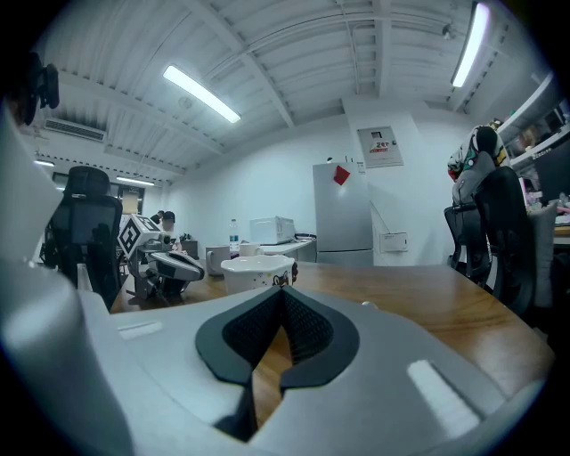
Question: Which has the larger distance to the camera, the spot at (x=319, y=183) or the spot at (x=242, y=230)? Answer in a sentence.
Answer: The spot at (x=242, y=230) is farther.

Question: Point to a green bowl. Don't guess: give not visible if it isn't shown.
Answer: not visible

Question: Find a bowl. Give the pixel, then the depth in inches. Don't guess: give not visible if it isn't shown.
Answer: (x=256, y=270), 6 inches

